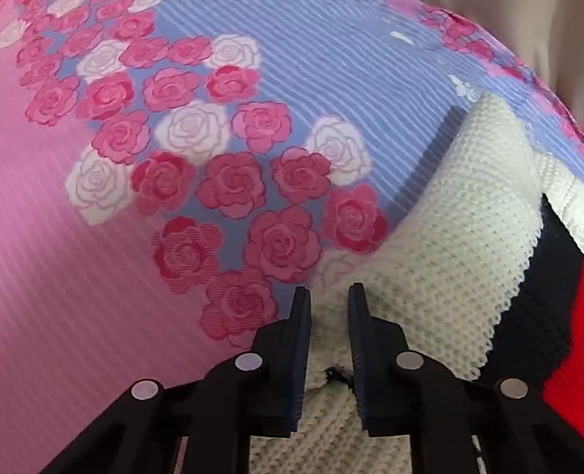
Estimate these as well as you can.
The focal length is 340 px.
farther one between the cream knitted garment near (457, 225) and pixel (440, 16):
pixel (440, 16)
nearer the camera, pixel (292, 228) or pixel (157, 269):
pixel (157, 269)
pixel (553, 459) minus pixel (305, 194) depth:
-4.3 inches
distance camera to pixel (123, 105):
5.8 inches
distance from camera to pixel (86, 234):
4.8 inches
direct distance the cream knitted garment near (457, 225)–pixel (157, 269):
4.7 inches
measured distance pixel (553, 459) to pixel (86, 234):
6.5 inches
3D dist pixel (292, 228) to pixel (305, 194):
0.7 inches
